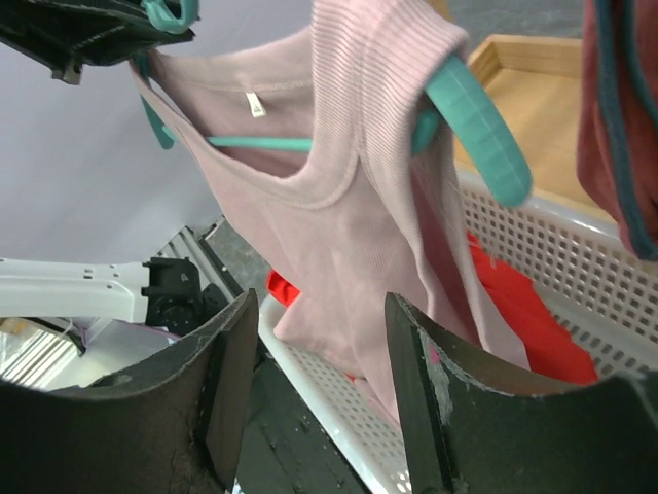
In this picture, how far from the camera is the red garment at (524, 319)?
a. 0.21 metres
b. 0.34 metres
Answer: b
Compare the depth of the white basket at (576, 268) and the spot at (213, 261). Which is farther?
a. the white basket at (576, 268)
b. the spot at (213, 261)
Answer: b
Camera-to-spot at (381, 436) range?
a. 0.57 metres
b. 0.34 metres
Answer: b
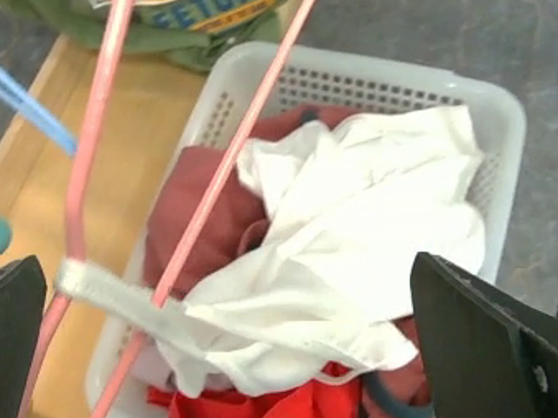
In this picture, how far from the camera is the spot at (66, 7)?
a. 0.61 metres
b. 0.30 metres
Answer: a
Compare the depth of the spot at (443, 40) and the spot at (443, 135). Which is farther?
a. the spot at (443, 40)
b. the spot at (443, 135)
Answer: a
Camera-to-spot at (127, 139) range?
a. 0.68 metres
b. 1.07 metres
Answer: a
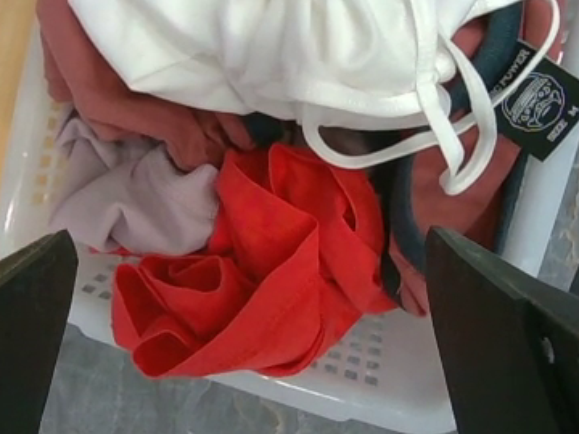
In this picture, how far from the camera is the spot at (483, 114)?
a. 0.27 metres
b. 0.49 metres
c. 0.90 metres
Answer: a
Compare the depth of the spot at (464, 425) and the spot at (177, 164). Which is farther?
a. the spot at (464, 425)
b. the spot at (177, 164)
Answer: b
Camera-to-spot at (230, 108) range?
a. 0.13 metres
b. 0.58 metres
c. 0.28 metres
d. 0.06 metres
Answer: c
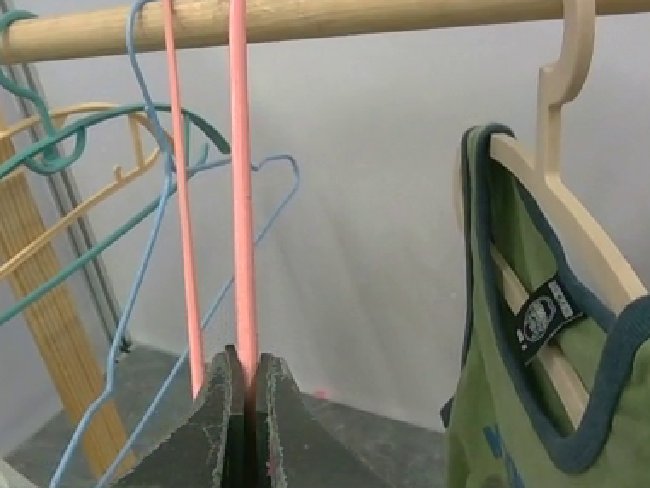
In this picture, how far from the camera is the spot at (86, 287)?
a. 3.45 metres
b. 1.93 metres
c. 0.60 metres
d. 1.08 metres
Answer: d
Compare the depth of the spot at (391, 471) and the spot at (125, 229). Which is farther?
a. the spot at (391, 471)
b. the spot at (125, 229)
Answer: a
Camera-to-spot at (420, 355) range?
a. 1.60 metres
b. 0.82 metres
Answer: b
